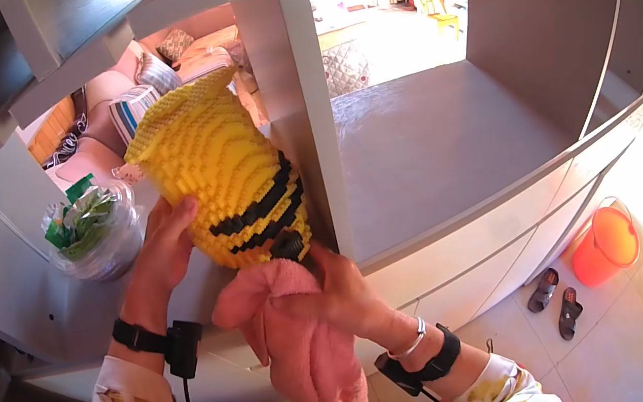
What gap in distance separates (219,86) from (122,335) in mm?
280

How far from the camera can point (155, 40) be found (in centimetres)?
285.6

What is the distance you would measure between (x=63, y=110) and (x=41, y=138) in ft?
1.079

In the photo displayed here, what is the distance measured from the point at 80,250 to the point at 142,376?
0.205 m

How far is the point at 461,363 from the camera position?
27.3 centimetres

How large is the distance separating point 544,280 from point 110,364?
66.65 inches

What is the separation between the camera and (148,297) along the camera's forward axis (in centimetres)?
27.7

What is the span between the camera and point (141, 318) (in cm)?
27.1

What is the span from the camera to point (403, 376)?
1.016 ft

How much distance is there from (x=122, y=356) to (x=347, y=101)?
1.827 ft

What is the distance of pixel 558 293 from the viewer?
119.5cm

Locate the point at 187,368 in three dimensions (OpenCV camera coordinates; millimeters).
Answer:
(-149, 191, 292)

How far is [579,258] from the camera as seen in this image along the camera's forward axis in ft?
3.795

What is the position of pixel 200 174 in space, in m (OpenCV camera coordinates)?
(-0.112, -0.024, 0.272)

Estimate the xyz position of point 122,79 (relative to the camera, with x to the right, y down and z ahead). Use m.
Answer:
(-1.321, -0.819, 1.658)

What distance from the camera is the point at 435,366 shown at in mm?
276

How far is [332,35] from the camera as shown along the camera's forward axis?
1.856 m

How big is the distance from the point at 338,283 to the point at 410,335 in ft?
0.299
